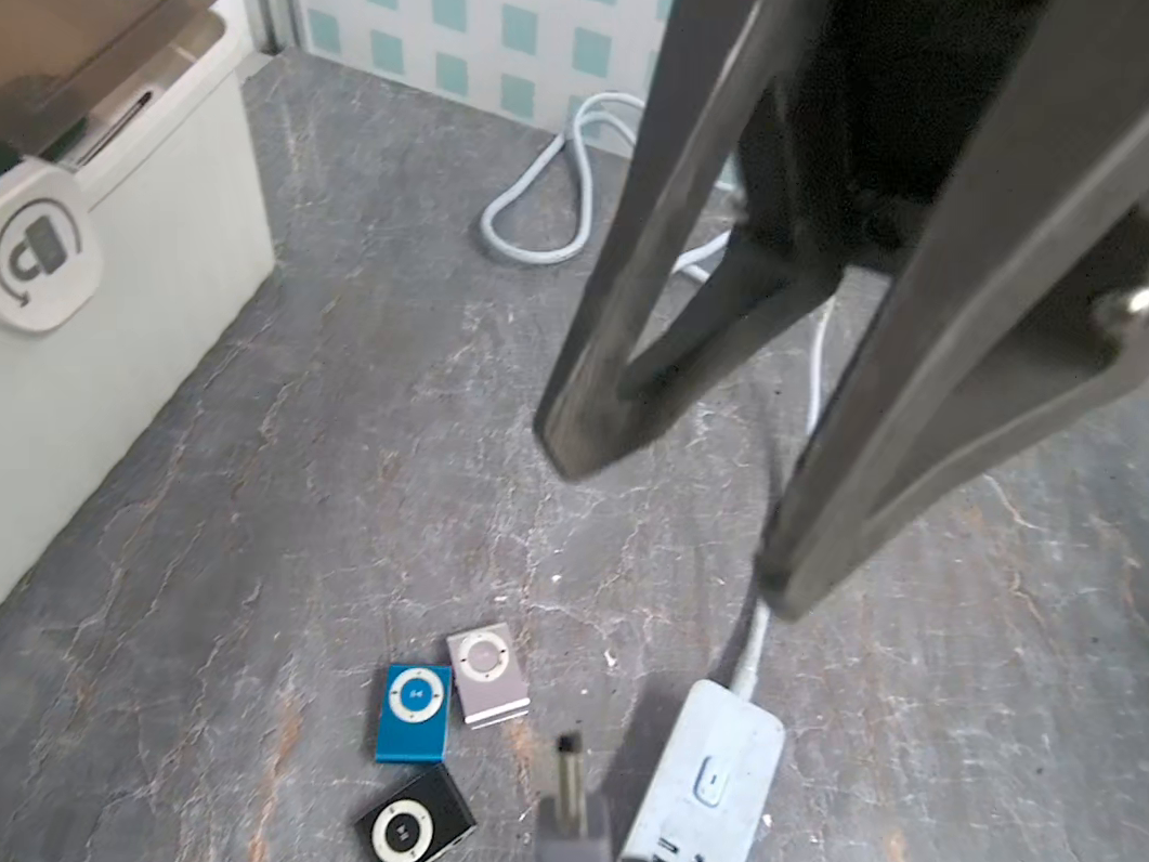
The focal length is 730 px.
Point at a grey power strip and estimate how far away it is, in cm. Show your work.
Location: (700, 815)
Endpoints: (652, 778), (759, 824)
Span in pixels = √((759 - 652)² + (824 - 778)²) = 116 px
True span ≈ 4.5 cm
Depth = focal length × true span / span in pixels = 730 × 4.5 / 116 = 28.3 cm
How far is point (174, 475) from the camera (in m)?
0.369
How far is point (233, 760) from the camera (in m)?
0.302
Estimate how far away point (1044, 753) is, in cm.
34.8
